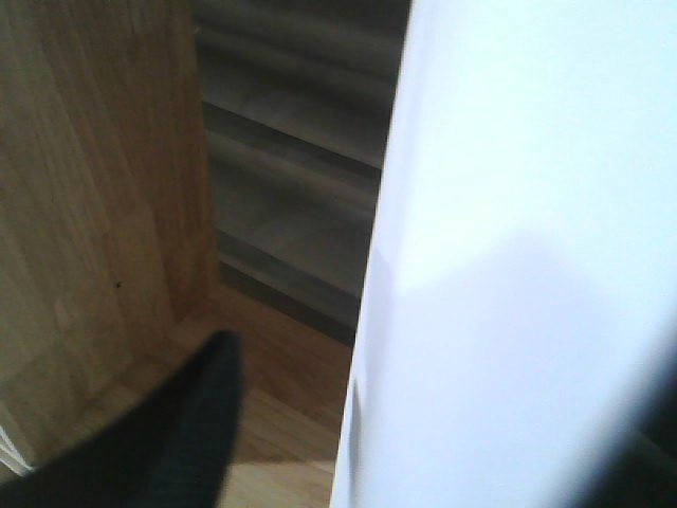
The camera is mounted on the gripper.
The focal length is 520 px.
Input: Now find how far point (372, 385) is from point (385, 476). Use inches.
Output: 0.6 inches.
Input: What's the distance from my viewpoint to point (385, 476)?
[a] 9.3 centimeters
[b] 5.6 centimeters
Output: [a]
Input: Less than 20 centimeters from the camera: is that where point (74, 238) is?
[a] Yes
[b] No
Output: [b]
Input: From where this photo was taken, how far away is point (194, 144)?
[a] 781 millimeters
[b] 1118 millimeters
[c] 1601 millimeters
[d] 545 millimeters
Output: [d]
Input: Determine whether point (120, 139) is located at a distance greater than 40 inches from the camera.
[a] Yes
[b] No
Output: [b]
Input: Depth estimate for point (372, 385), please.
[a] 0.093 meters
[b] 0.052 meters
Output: [a]
